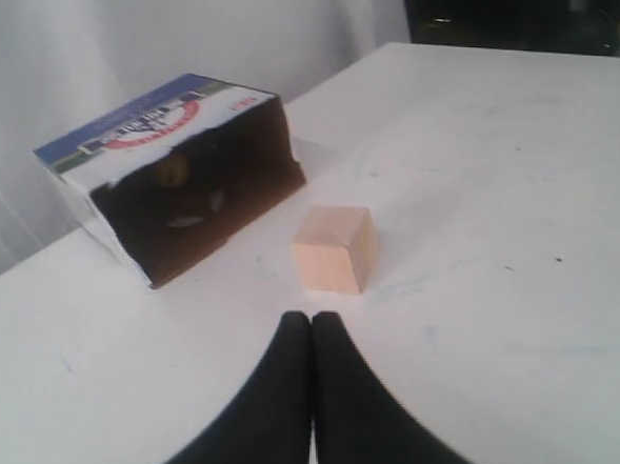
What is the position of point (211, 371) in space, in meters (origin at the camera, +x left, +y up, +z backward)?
(0.086, -0.122, -0.457)

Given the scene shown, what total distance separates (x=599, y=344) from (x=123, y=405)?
0.380 metres

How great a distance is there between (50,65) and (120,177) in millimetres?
293

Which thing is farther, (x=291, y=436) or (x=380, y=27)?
(x=380, y=27)

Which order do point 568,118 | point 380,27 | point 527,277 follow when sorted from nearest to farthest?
point 527,277, point 568,118, point 380,27

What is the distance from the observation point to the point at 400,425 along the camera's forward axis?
74mm

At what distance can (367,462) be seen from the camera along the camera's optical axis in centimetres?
6.5

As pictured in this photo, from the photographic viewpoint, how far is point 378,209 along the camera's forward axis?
587mm

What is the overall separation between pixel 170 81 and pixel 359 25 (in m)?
0.430

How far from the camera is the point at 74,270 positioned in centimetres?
66.2

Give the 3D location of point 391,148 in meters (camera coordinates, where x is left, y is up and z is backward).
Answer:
(-0.109, 0.112, -0.695)

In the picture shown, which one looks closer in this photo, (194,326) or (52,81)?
(194,326)

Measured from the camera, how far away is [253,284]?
1.762 ft

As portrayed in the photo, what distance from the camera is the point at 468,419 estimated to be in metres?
0.360

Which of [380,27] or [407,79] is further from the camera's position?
[380,27]

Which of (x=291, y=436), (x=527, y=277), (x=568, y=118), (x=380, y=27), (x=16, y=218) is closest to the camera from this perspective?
(x=291, y=436)

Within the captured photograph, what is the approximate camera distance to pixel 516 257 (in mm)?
470

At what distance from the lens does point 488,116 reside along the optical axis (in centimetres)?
69.7

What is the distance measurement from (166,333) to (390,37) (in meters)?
0.851

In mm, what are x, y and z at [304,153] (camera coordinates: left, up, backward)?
(8, 116, -753)

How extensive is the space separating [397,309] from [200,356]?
0.182 metres

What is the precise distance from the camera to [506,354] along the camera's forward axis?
1.291ft

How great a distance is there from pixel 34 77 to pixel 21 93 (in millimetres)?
27
